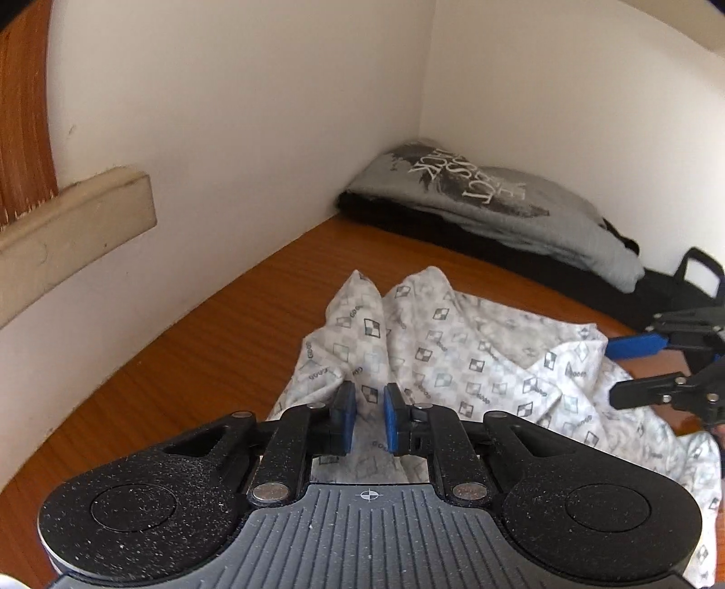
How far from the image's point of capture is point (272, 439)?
7.8cm

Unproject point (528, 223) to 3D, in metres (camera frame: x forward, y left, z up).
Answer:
(0.314, -0.165, 0.084)

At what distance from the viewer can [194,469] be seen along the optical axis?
61mm

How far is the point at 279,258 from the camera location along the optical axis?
11.51 inches

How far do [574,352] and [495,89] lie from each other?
0.50m

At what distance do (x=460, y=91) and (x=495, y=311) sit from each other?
461mm

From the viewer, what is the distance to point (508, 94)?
464 mm

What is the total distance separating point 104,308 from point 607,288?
0.41 meters

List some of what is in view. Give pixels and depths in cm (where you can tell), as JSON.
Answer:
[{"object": "beige window sill", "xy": [77, 227]}, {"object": "white garment", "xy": [476, 363], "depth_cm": 19.7}, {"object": "black strap", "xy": [700, 267]}, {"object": "wooden table", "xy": [204, 354], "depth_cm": 19.5}]

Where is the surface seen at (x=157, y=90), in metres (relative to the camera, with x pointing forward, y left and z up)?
(0.130, 0.113, 0.116)

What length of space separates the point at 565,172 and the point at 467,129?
0.19 m

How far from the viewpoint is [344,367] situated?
0.16 metres

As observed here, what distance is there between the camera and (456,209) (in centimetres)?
33.6

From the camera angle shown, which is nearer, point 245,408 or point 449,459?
point 449,459

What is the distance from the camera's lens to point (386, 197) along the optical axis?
357 mm

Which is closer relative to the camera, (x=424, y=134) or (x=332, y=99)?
(x=332, y=99)

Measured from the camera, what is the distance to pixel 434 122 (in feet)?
1.80
